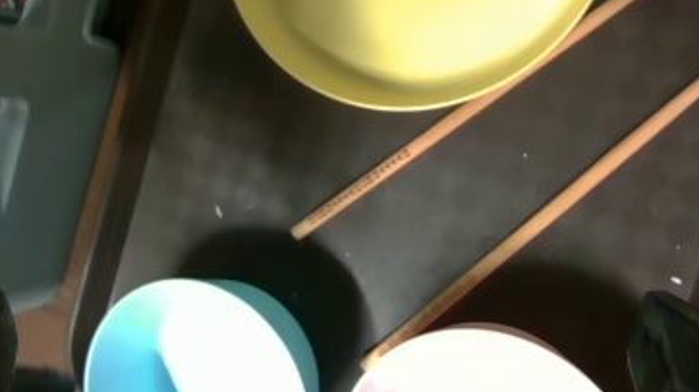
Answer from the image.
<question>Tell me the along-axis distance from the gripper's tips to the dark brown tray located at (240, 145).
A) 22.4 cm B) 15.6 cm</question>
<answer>A</answer>
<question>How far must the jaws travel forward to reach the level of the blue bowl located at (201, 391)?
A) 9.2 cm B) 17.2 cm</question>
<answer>B</answer>
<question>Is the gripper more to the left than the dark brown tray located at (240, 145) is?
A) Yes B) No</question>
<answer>B</answer>
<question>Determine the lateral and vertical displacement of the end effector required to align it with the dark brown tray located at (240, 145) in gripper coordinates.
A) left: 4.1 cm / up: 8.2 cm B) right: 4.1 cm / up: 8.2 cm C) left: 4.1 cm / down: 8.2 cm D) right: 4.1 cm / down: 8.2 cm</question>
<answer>C</answer>
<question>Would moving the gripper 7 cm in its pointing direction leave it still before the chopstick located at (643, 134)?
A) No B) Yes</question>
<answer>B</answer>
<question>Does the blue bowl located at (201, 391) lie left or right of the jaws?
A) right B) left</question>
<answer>B</answer>
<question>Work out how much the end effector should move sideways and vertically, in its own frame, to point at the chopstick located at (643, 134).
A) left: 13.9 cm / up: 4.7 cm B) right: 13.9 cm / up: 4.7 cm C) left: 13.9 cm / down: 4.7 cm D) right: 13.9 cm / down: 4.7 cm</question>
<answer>D</answer>
